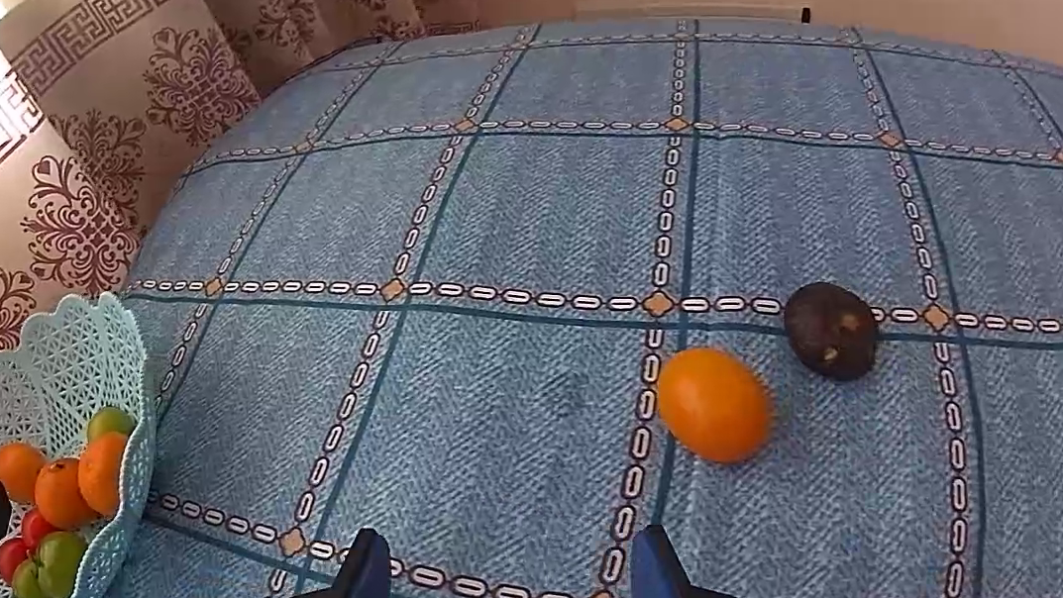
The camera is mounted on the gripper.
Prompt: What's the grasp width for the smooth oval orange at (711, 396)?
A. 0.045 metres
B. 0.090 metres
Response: A

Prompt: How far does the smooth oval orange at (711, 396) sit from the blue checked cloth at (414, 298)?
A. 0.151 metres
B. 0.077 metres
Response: A

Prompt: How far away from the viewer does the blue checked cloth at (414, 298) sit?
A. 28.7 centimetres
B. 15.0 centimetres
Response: A

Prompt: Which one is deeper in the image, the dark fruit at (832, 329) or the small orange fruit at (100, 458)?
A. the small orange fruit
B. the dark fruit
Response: A

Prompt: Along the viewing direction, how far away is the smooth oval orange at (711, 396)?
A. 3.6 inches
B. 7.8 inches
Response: B

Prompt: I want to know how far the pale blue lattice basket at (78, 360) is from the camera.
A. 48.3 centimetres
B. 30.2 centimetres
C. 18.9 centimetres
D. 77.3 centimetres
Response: B

